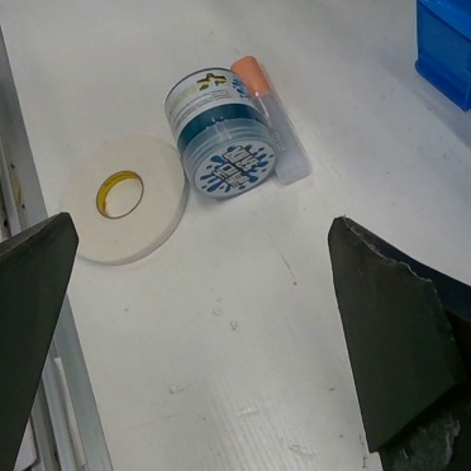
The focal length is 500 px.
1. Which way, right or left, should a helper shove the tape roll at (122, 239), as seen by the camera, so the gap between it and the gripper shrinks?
right
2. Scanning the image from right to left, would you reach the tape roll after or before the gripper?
after
